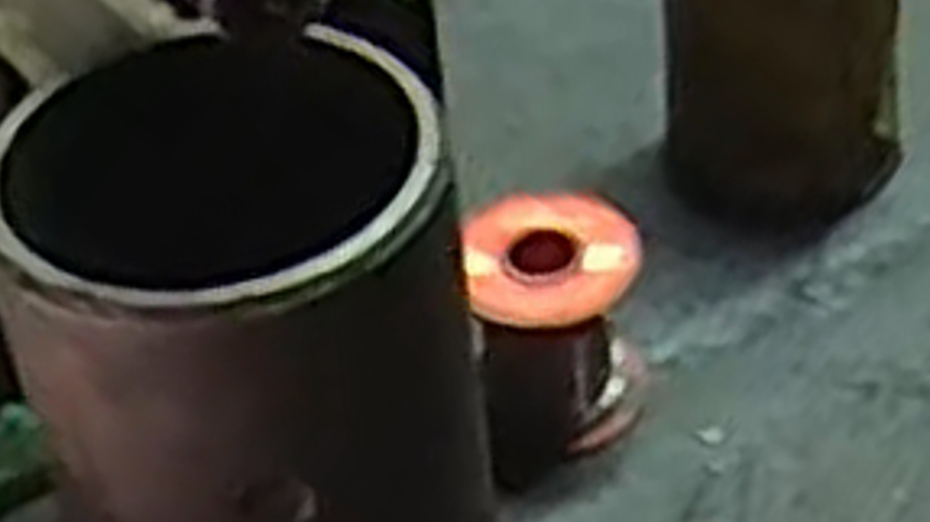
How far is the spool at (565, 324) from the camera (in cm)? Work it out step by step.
Edge pixels: (509, 195), (541, 482)
Real size ~ 8.0 cm
Size in pixels = sqrt((541 - 509)**2 + (482 - 195)**2) = 289 px
Focal length ~ 2170 px
Depth = focal length * real size / size in pixels = 2170 * 8.0 / 289 = 60.1 cm
